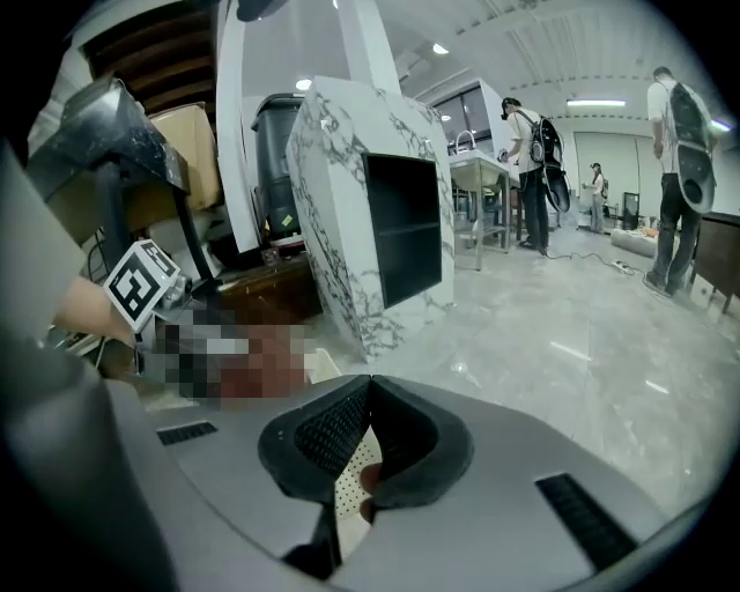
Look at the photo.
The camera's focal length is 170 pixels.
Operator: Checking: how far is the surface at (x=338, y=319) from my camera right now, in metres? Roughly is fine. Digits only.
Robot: 0.66
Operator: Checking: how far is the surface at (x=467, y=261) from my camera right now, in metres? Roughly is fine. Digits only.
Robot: 1.35
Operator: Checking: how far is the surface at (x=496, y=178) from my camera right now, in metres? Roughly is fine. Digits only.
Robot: 1.19
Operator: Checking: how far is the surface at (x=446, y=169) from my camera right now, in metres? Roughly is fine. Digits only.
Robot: 0.51
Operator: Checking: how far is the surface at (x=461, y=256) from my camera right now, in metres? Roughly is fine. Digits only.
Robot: 1.52
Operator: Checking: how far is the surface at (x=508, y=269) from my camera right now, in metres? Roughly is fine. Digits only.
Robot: 1.07
